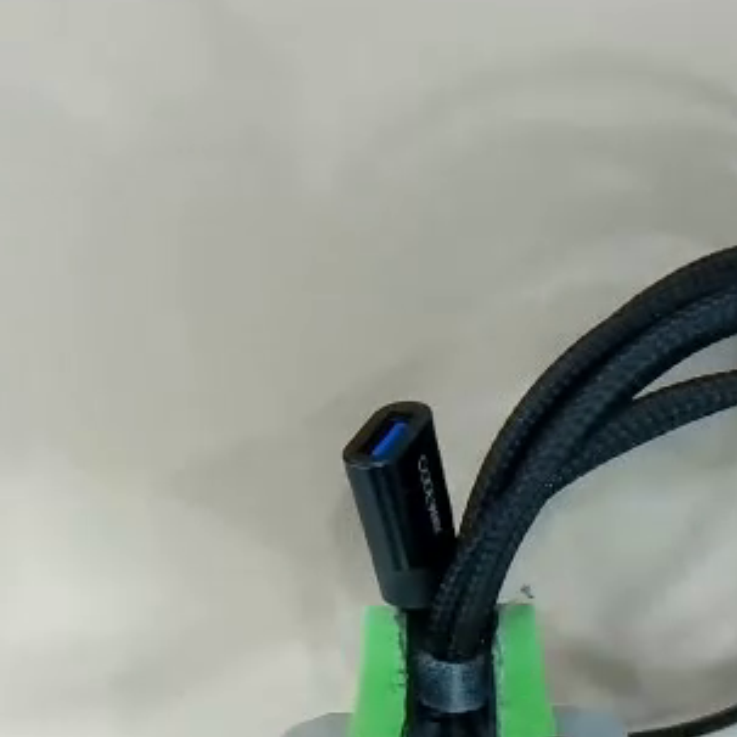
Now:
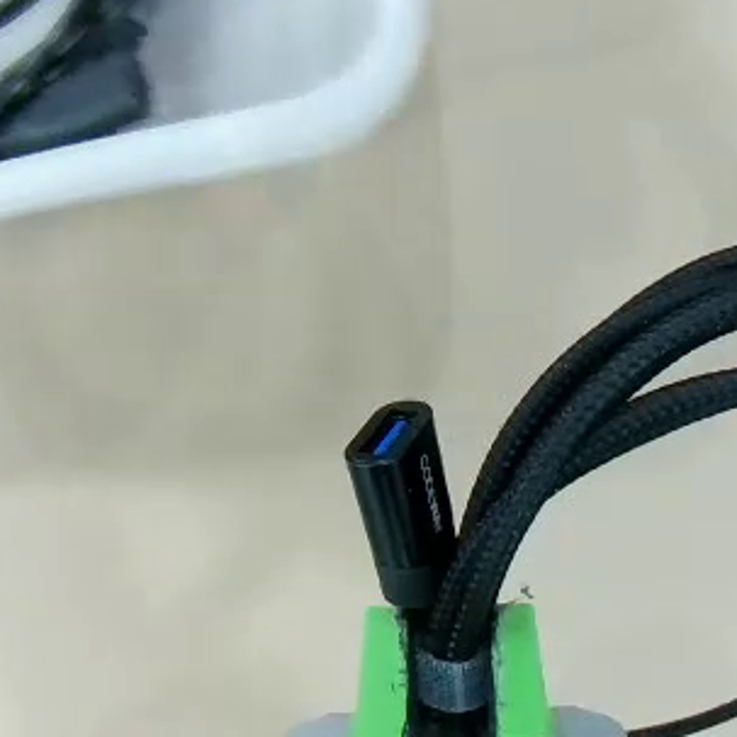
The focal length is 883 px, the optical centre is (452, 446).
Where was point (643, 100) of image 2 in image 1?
out of view
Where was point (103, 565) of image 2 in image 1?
out of view
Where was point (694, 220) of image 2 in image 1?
out of view
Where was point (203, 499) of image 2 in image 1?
out of view
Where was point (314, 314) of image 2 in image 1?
out of view
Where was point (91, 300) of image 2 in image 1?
out of view
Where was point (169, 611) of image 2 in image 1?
out of view
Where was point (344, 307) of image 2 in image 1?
out of view
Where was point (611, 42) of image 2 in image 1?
out of view
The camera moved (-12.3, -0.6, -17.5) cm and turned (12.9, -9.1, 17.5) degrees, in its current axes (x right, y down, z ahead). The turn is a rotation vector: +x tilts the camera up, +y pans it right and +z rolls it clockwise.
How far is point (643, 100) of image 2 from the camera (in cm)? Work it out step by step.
Match in image 1: out of view, so can't triangulate
Depth ≈ 31.5 cm
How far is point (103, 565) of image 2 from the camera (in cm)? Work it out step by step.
Match in image 1: out of view, so can't triangulate
Depth ≈ 32.7 cm
